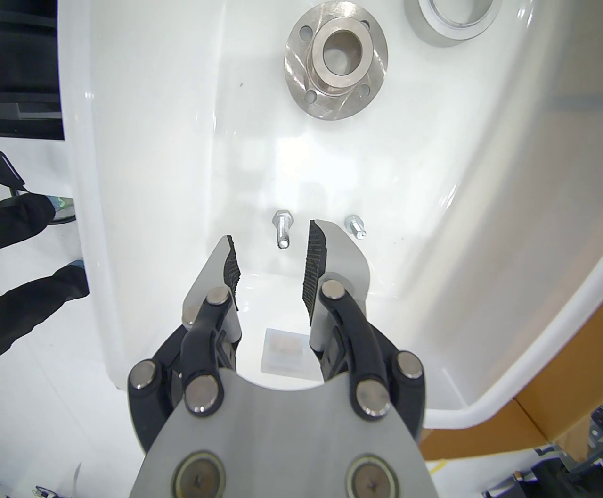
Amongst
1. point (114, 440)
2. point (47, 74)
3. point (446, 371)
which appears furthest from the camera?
point (114, 440)

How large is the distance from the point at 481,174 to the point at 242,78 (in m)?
0.17

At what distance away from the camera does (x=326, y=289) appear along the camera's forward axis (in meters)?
0.09

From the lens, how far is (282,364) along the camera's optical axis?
12.8cm

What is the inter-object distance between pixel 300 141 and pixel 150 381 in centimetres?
13.8

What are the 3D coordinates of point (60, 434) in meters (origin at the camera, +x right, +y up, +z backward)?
(-1.915, -1.610, -1.699)

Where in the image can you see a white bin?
[156, 140]

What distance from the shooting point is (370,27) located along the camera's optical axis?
111 millimetres

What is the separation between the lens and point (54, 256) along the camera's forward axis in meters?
0.93

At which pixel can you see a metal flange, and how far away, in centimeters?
(335, 60), 12.1 centimeters

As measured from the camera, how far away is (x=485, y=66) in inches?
4.79

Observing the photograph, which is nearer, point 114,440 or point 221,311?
point 221,311

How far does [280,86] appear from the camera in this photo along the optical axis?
0.427 ft

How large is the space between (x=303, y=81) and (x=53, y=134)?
0.60 metres

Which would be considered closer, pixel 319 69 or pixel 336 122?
pixel 319 69

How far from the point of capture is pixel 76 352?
123.2 centimetres

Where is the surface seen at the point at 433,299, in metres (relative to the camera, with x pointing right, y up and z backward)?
(0.123, -0.051, -0.191)

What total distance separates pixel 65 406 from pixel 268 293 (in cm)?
237.6

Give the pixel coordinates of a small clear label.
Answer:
(285,350)

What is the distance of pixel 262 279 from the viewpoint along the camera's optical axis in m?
0.19
